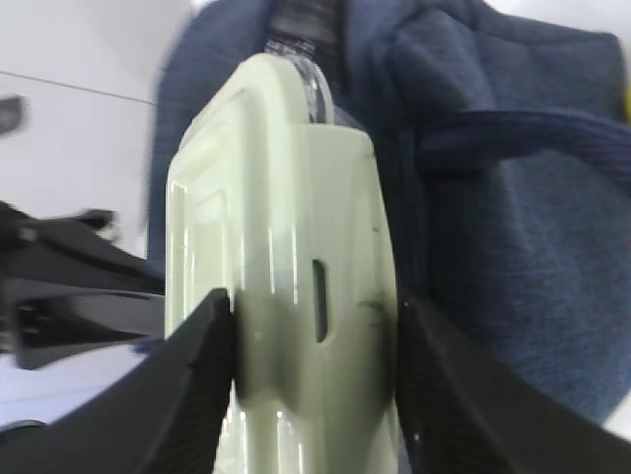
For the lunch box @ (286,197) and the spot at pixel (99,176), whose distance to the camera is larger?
The spot at pixel (99,176).
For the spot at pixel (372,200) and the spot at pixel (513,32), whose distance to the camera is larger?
The spot at pixel (513,32).
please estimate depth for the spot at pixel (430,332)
Approximately 9.3 centimetres.
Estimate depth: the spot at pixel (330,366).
Approximately 9.8 centimetres.
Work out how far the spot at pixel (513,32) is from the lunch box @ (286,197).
Approximately 17.4 centimetres.
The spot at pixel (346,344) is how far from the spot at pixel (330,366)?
Approximately 0.6 centimetres.
